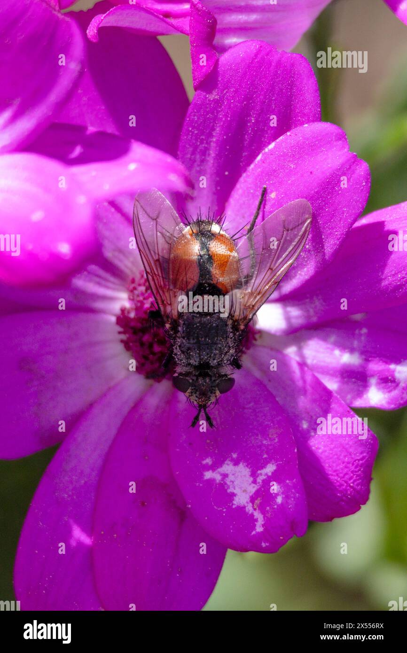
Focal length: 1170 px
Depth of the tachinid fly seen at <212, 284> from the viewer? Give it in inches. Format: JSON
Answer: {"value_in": 2.7}
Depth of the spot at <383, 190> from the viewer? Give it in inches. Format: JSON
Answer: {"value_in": 3.6}
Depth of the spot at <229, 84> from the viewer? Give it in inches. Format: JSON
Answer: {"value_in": 2.7}
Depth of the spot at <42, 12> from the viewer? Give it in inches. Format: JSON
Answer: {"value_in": 2.5}
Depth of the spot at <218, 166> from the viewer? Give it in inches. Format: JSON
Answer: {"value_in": 2.8}
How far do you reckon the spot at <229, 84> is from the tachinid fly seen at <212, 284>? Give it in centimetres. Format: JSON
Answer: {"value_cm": 1.2}
